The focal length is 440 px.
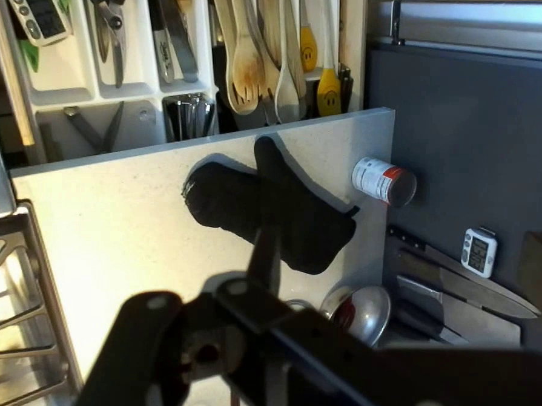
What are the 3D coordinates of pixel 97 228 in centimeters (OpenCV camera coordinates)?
(-24.4, 3.6, 66.2)

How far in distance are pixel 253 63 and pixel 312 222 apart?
305 mm

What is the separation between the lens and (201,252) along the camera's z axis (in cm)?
76.5

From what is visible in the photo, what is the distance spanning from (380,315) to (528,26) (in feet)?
2.164

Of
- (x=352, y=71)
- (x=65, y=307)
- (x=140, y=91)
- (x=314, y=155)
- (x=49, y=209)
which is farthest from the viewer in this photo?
(x=352, y=71)

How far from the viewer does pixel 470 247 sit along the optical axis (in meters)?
0.780

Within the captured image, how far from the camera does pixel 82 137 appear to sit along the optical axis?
2.441 feet

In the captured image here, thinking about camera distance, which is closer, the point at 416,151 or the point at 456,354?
the point at 456,354

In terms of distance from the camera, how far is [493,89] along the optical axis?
2.262 feet

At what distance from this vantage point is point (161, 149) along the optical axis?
678 mm

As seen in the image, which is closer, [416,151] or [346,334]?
[346,334]

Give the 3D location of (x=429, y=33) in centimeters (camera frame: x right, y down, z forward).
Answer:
(29.2, -31.4, 79.4)

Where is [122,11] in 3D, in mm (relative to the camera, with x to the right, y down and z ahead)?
(-227, -295, 708)

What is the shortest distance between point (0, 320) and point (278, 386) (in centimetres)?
67.8

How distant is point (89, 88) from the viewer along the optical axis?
2.360 ft

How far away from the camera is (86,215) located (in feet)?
2.125

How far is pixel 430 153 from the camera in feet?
2.741

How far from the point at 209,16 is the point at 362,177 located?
402mm

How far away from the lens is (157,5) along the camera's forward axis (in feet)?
2.364

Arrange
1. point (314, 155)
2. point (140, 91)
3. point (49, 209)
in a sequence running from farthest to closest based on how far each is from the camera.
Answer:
1. point (314, 155)
2. point (140, 91)
3. point (49, 209)

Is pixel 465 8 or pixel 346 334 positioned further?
pixel 465 8

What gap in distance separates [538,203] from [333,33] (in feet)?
1.653

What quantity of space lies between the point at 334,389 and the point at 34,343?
0.703 metres
